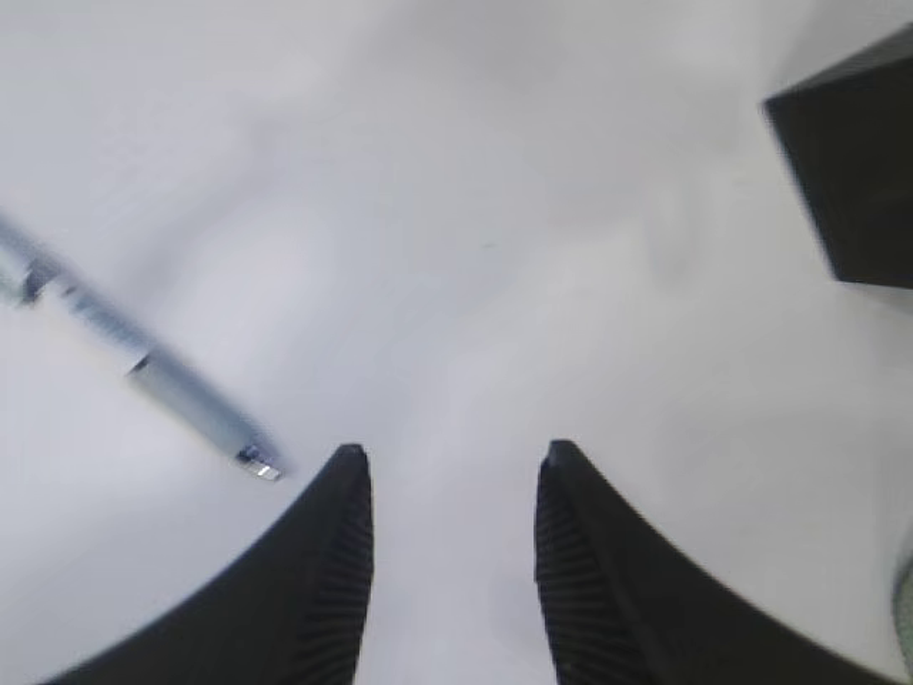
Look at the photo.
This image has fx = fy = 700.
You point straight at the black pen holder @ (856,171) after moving 13 cm right and 2 cm up.
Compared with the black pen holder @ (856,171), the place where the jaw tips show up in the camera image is lower.
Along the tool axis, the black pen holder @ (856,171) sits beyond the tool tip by 11 cm.
